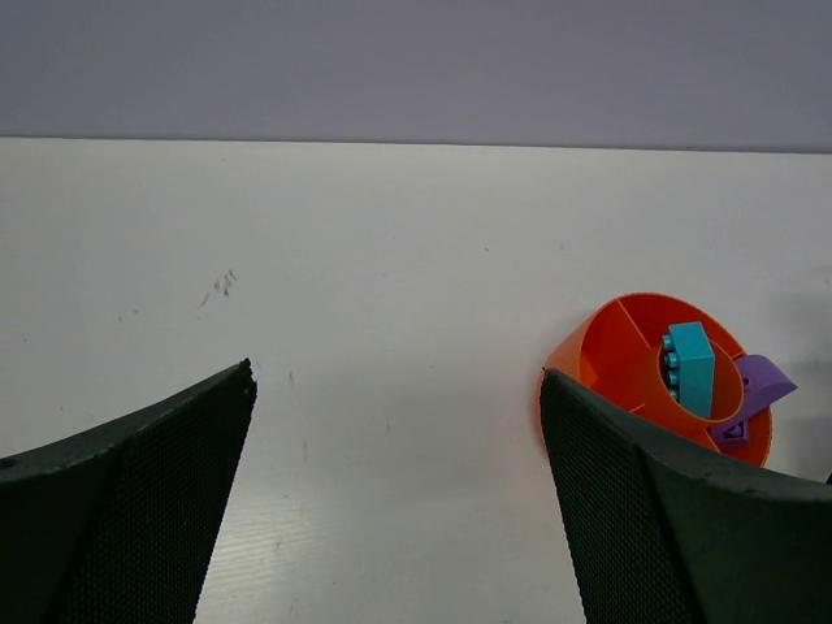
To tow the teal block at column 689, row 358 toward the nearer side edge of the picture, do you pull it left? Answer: no
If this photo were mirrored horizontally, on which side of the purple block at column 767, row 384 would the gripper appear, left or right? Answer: right
